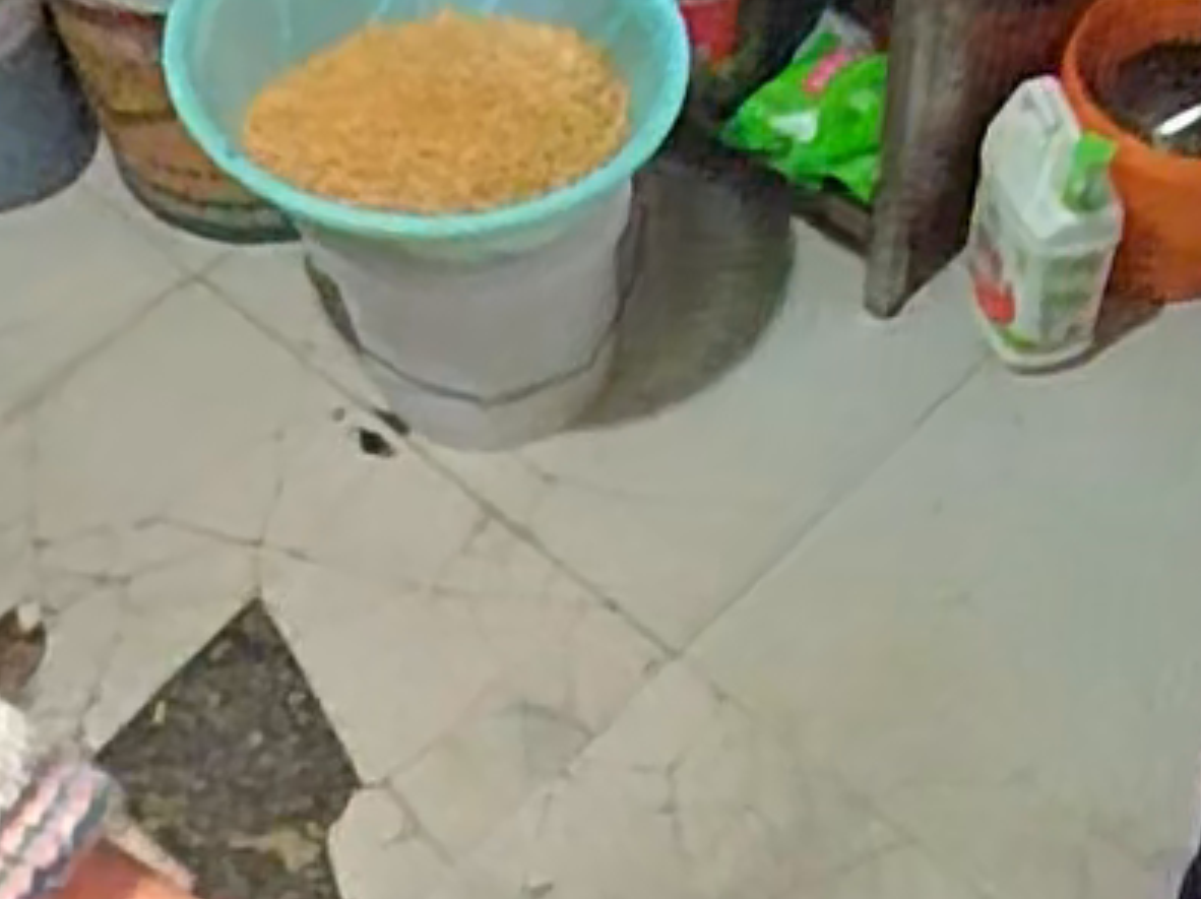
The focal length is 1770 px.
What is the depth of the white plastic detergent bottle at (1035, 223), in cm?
141.9
